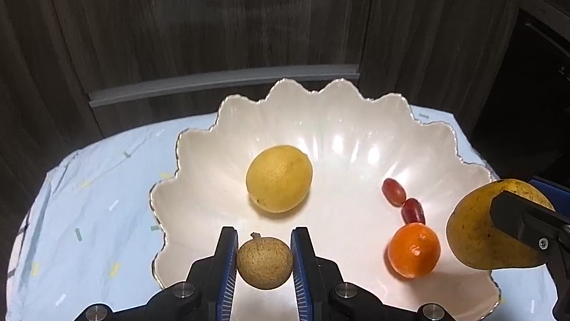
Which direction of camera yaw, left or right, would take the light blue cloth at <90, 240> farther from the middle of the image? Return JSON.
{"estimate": "right"}
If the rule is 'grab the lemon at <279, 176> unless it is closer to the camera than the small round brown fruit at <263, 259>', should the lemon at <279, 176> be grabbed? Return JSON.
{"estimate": "yes"}
